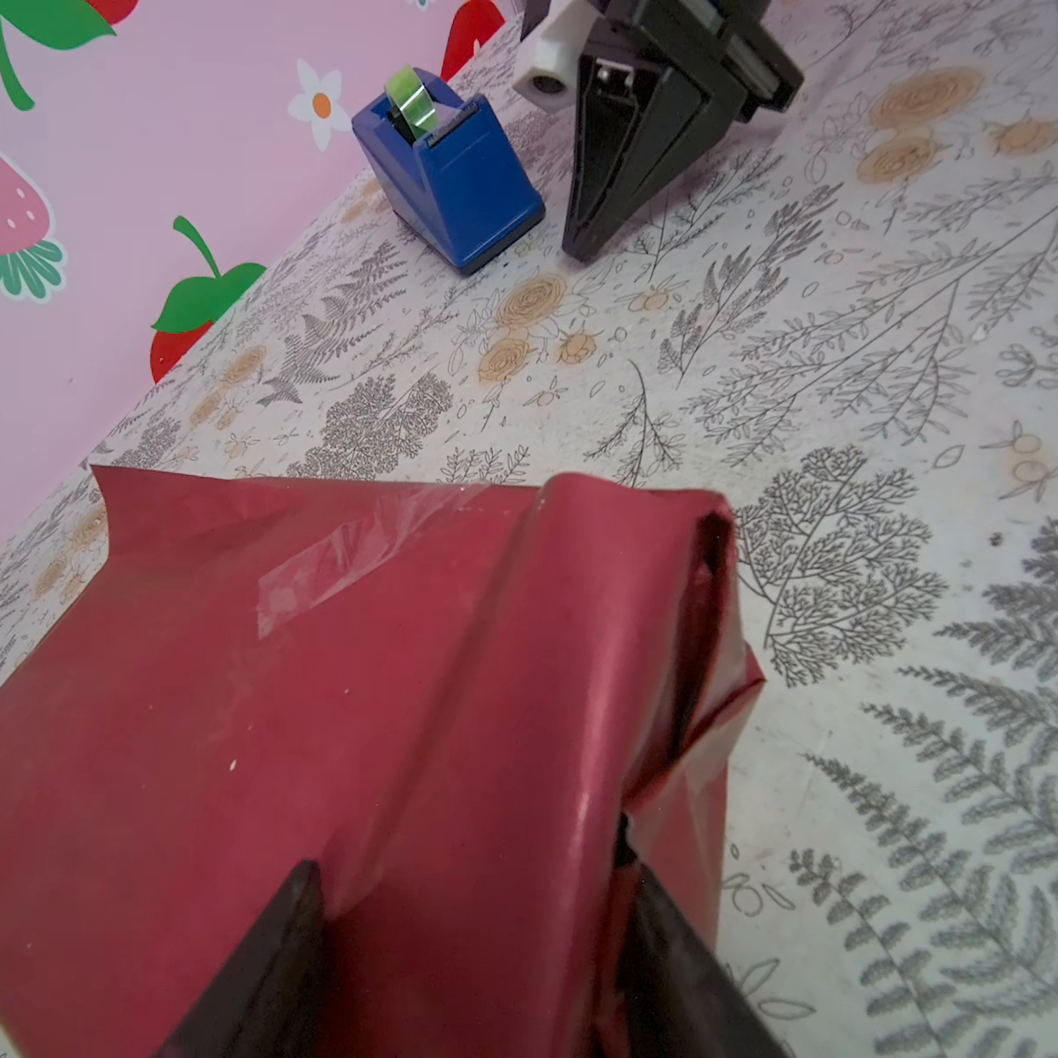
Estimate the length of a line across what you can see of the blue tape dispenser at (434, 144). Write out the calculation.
Physical size ≈ 12.7 cm
Edge pixels: (397, 74), (495, 255)
Apparent size = √((495 − 397)² + (255 − 74)²) = 206 px
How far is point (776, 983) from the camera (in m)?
0.13
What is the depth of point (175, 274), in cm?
52.4
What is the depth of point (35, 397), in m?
0.49
